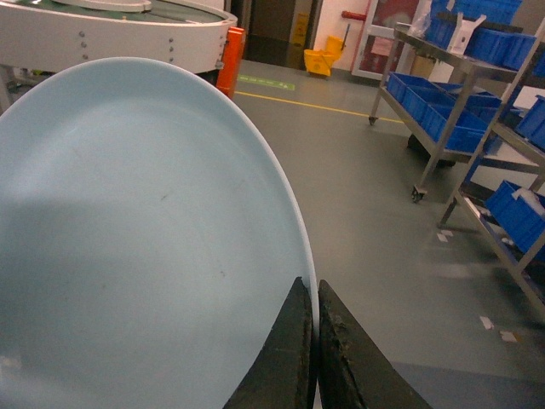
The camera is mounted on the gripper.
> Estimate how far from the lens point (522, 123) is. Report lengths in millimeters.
1617 mm
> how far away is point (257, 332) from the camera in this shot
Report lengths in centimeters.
10.4 cm
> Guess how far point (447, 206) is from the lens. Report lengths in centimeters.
203.2 cm
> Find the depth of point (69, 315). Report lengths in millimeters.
136 mm
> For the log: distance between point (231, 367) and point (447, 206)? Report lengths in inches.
86.3 in
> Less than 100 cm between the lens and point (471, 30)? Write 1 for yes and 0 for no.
0
